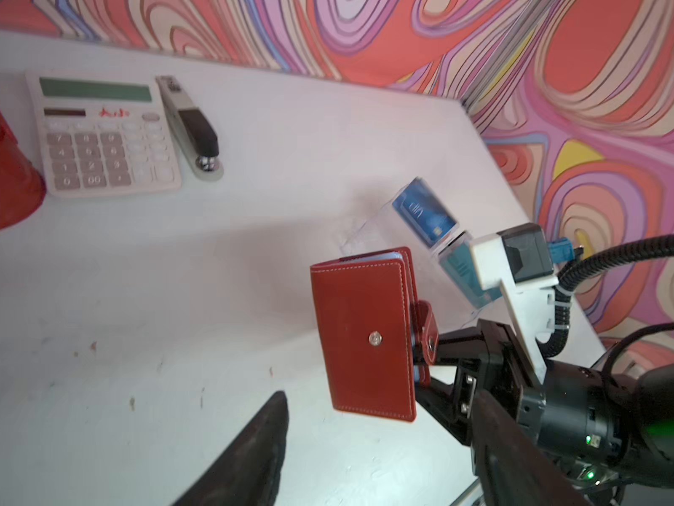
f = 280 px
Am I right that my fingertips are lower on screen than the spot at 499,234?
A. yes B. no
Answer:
A
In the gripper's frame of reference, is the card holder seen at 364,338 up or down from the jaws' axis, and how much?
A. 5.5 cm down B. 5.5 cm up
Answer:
A
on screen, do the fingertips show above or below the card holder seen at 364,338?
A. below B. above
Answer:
A
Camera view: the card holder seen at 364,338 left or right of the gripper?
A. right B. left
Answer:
B
